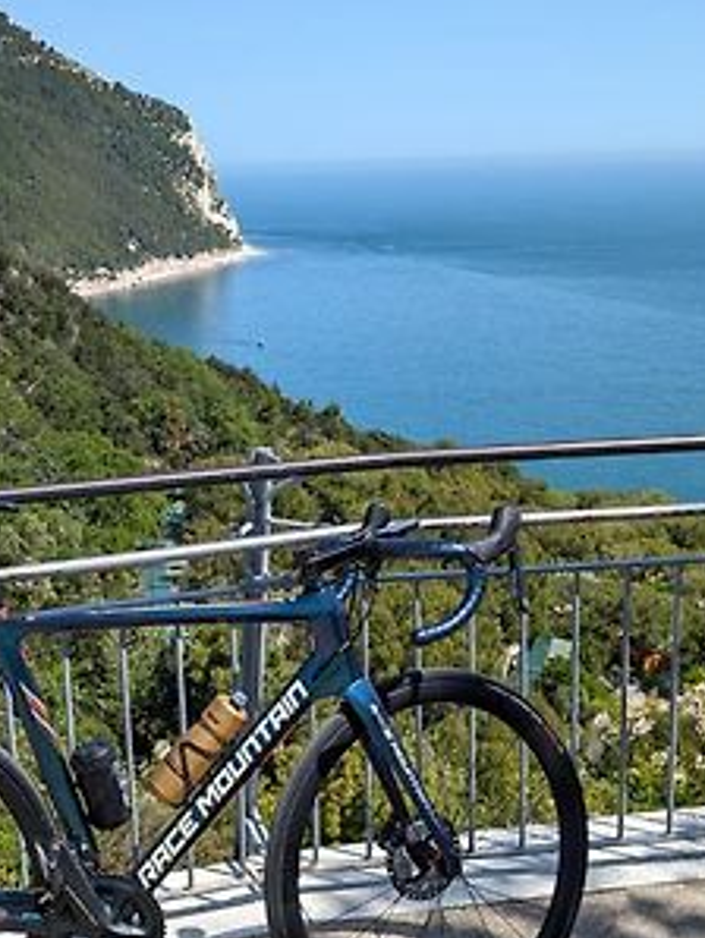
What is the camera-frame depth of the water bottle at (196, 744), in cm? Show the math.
Edges: (243, 697), (153, 798)
True span across the line of sight: about 26.6 cm
Apparent span = sqrt((243 - 153)^2 + (798 - 697)^2) = 135 px
Focal length: about 1330 px
Distance from the camera = focal length * true span / apparent span = 1330 * 26.6 / 135 = 262.1 cm
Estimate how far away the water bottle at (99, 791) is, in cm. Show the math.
Edges: (88, 741), (111, 831)
True span across the line of sight: about 18.1 cm
Apparent span = sqrt((111 - 88)^2 + (831 - 741)^2) = 93 px
Distance from the camera = focal length * true span / apparent span = 1330 * 18.1 / 93 = 258.8 cm
